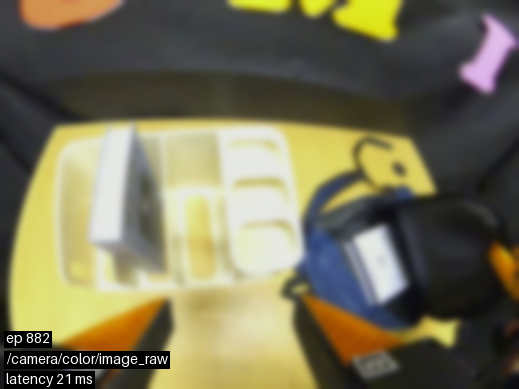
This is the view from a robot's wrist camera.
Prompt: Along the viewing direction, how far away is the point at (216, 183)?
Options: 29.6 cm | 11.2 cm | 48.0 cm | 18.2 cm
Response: 48.0 cm

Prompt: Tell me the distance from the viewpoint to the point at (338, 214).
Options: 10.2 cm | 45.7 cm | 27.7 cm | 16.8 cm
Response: 45.7 cm

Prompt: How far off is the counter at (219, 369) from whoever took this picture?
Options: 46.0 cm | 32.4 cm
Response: 32.4 cm

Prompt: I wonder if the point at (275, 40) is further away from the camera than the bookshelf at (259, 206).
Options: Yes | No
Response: Yes

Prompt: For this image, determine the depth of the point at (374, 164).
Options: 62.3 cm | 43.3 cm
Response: 62.3 cm

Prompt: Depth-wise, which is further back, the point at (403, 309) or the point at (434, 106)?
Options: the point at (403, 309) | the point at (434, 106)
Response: the point at (434, 106)

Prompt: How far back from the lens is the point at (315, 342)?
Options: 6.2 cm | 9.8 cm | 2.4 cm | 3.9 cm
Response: 9.8 cm

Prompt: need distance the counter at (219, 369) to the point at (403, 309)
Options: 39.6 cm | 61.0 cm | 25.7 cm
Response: 39.6 cm

